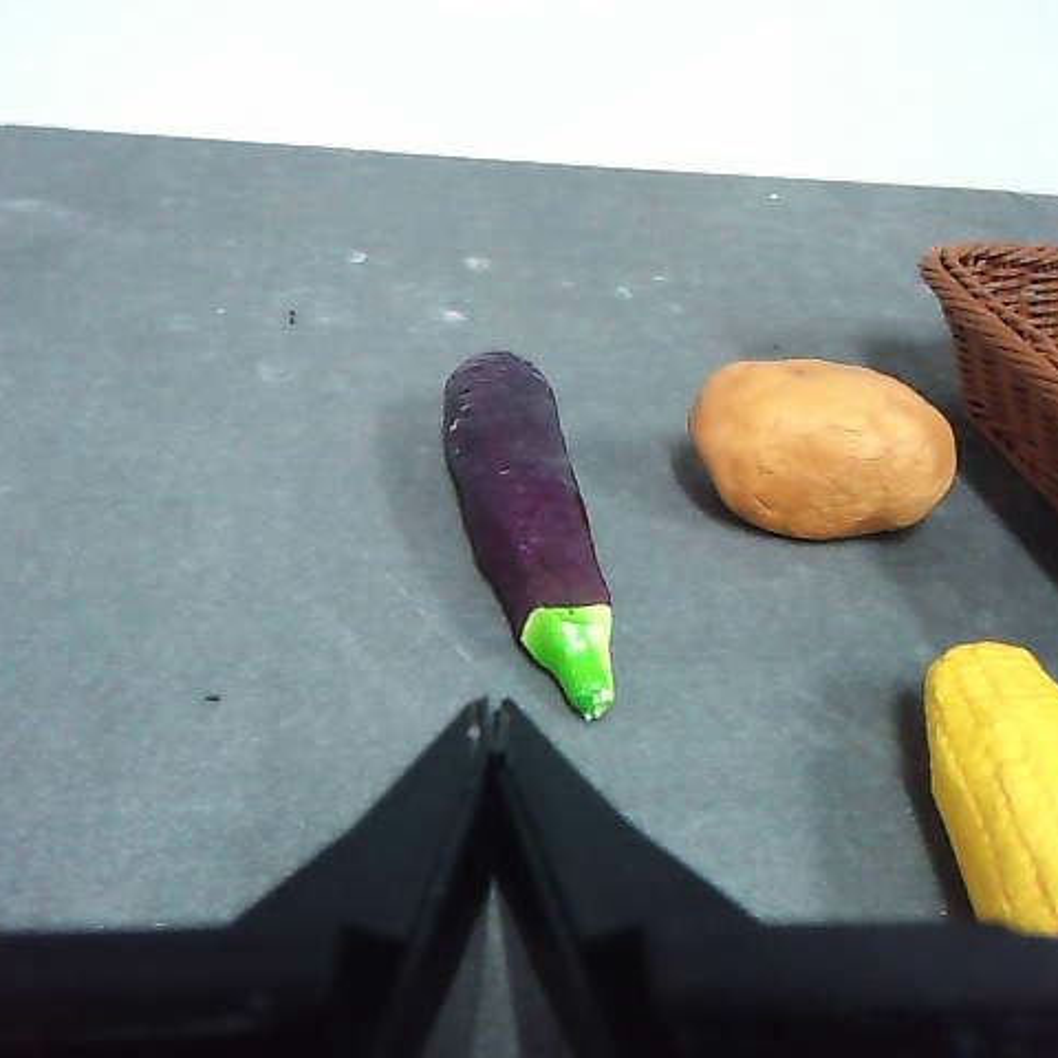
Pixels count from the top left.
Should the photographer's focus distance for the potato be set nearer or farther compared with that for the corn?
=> Farther
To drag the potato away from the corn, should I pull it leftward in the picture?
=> Yes
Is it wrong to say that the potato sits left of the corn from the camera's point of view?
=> No
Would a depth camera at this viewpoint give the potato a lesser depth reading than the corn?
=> No
